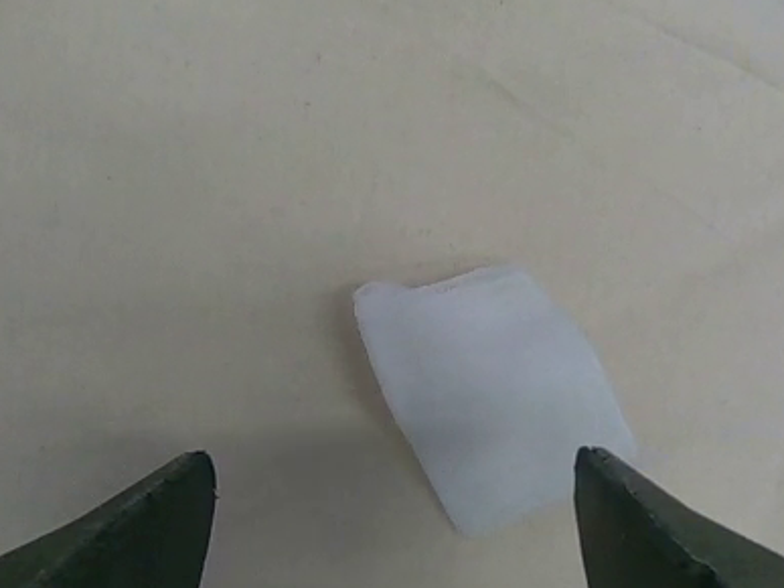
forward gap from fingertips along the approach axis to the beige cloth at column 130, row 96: 6.5 centimetres
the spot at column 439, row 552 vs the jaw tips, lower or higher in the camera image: lower
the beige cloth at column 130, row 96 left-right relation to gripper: left
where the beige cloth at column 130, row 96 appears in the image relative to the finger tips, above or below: above
